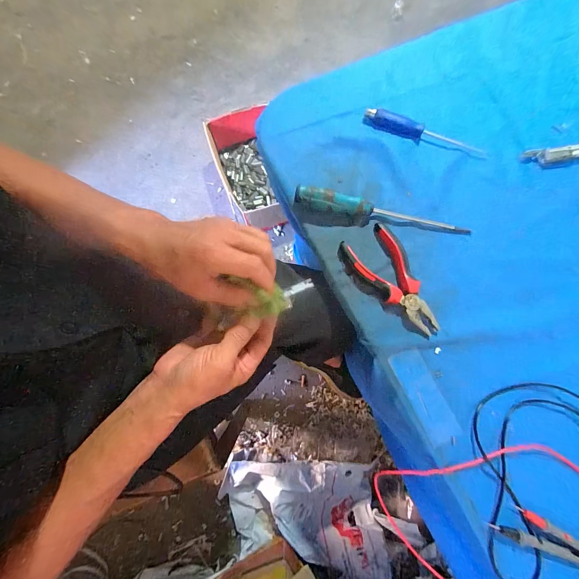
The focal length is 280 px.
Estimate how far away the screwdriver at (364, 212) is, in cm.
37.7
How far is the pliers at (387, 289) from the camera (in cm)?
36.3
